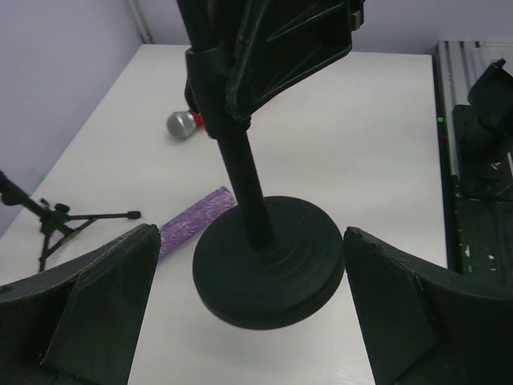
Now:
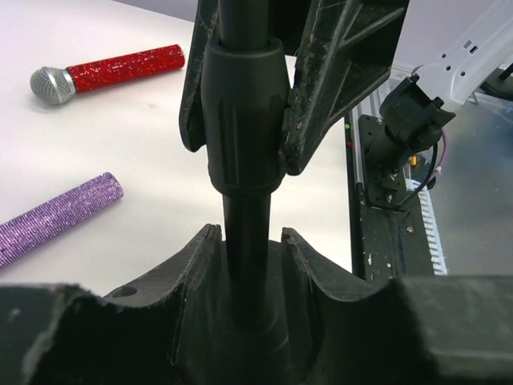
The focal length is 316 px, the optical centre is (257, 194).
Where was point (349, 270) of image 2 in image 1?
[444, 262]
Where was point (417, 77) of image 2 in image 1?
[502, 62]
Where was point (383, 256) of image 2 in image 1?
[484, 247]
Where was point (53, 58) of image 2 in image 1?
[180, 104]
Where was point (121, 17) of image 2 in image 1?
hidden
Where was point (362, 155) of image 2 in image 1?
[457, 146]
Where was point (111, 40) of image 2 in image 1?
hidden
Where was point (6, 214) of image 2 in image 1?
[159, 222]
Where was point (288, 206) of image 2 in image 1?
[378, 203]
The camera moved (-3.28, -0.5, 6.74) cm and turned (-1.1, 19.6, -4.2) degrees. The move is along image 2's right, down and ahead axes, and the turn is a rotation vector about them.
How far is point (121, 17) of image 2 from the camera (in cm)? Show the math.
Same point in image 1: hidden, so can't triangulate
Depth by eye ~ 60.1 cm
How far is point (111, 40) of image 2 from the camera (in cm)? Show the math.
Same point in image 1: hidden, so can't triangulate
Depth by eye ~ 56.0 cm
